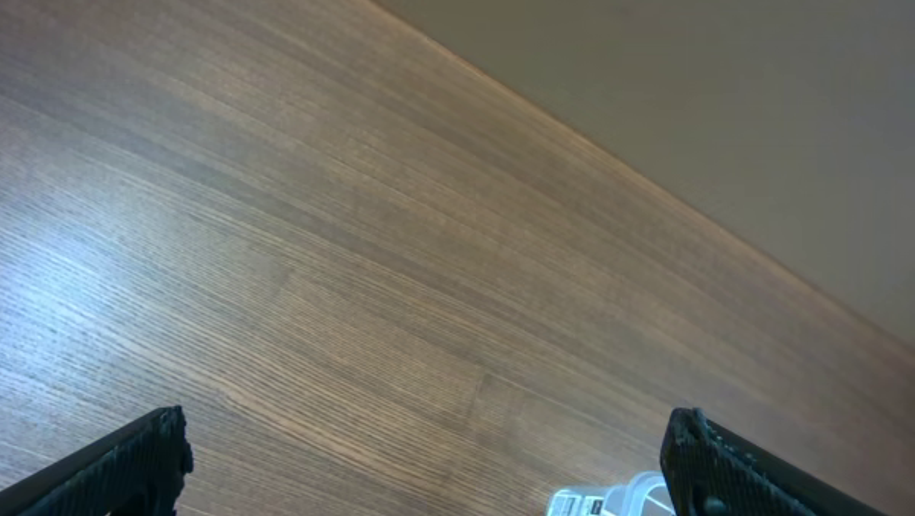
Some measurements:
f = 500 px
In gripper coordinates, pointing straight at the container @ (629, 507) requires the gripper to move down.
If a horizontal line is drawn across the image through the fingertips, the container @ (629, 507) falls below it.
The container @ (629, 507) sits 240 mm from the gripper's fingertips.
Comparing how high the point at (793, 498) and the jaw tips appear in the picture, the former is lower.
